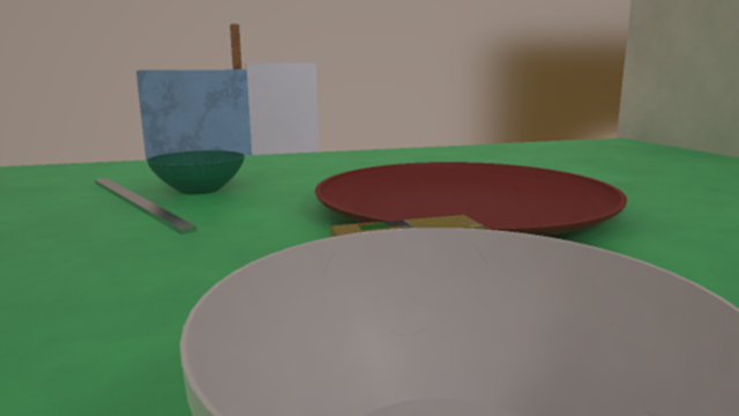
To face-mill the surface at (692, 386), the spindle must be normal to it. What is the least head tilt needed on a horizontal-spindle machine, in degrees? 24 degrees.
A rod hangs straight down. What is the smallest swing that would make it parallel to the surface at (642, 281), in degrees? 3 degrees.
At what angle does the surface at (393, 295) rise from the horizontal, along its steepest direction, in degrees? 67 degrees.
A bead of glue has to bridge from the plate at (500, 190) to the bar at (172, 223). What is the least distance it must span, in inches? 3.4 in.
